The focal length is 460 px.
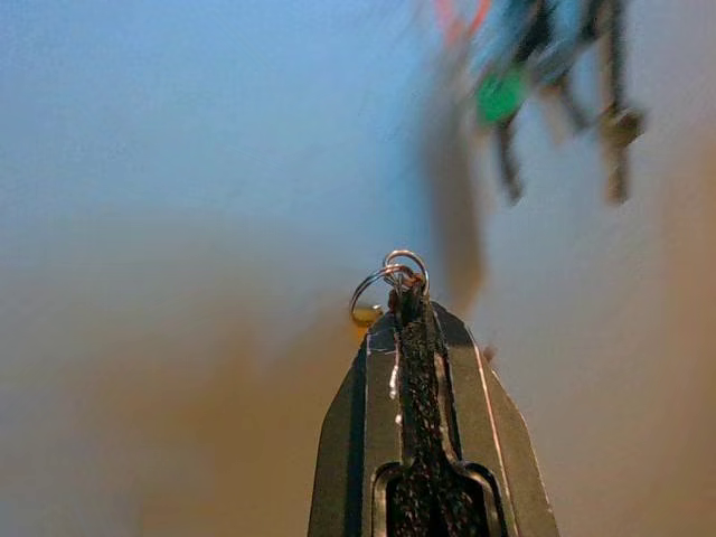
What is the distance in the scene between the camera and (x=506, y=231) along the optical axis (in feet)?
0.55

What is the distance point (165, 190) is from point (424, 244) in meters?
0.08

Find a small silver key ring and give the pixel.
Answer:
(386, 279)

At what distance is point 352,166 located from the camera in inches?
5.23

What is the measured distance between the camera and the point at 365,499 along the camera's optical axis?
0.206ft

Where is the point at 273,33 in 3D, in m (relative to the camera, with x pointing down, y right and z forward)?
(-0.059, -0.022, 0.115)

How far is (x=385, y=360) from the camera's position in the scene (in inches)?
3.31

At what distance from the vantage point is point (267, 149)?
0.12 metres

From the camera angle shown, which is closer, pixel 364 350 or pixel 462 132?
pixel 364 350

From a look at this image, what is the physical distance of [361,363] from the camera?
85 mm

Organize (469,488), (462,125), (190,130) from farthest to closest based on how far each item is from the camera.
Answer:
(462,125), (190,130), (469,488)

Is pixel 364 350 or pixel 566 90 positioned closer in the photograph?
pixel 364 350

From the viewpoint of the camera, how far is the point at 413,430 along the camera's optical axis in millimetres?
72

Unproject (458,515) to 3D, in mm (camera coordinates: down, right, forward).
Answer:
(34, 13, 62)

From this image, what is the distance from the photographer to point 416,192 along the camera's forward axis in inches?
5.73

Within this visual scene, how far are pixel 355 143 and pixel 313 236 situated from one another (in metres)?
0.03

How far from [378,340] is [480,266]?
8.5 centimetres

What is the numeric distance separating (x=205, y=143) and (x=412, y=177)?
0.209 feet
